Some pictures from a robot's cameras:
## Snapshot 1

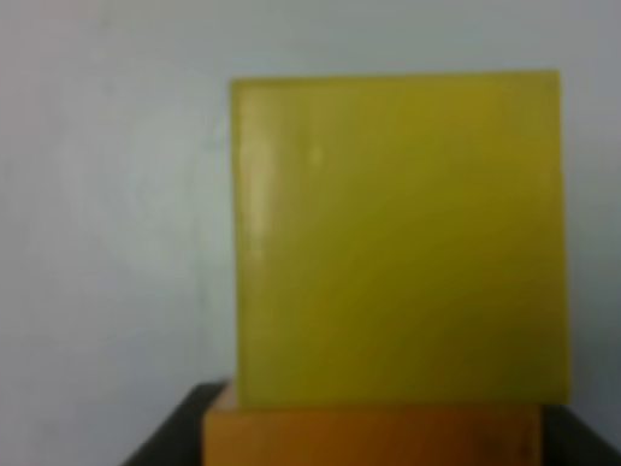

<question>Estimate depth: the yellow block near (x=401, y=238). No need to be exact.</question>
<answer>9 cm</answer>
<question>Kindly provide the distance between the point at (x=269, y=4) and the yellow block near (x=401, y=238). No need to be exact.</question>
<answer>5 cm</answer>
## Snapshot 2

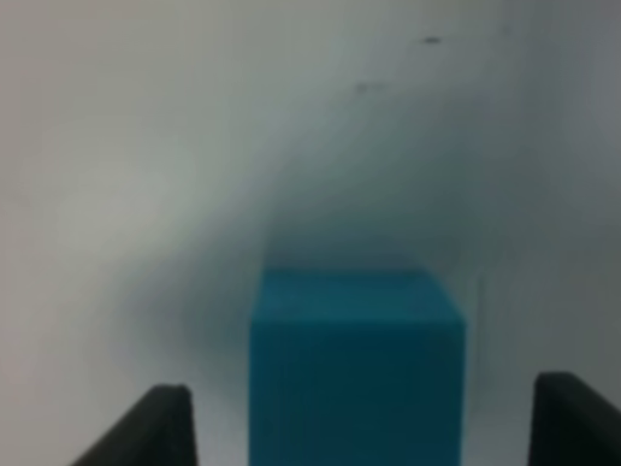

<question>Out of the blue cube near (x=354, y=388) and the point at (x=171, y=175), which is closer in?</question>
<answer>the blue cube near (x=354, y=388)</answer>
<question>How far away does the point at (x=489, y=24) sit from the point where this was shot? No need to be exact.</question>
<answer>16 cm</answer>
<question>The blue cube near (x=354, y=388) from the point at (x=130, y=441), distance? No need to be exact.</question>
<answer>5 cm</answer>
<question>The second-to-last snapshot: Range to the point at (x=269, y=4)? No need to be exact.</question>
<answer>12 cm</answer>
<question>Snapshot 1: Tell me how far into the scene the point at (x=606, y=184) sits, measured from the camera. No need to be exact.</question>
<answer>12 cm</answer>
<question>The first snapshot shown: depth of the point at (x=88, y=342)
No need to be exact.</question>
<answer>12 cm</answer>
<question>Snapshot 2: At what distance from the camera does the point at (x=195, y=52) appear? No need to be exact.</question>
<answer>16 cm</answer>
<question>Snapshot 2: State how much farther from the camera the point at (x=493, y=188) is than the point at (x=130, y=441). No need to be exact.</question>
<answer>7 cm</answer>
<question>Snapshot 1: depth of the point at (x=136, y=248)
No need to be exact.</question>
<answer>12 cm</answer>
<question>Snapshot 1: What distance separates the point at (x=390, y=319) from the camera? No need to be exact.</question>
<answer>9 cm</answer>
